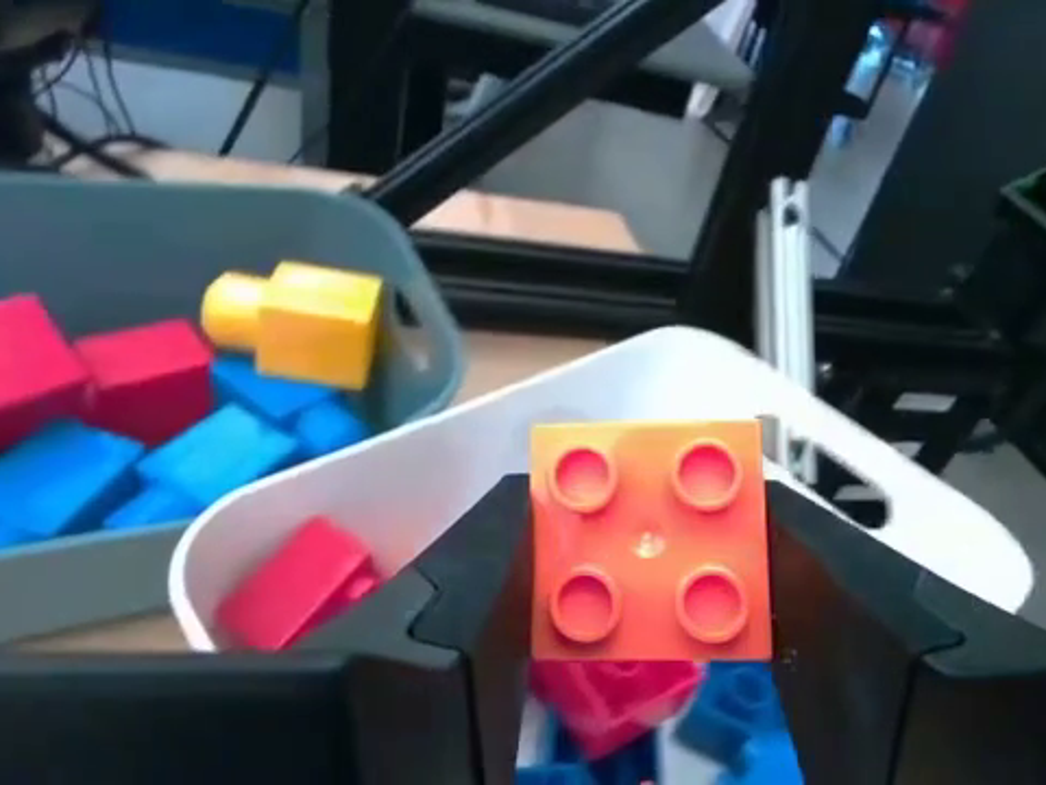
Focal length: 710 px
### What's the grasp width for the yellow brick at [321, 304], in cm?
I'd estimate 4.0 cm.

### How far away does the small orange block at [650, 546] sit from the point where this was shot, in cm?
The depth is 9.5 cm.

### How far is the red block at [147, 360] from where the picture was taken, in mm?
Maybe 242 mm.

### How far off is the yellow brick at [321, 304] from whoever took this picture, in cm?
That's 24.8 cm.

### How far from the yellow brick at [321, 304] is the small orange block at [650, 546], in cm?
Looks like 19.1 cm.

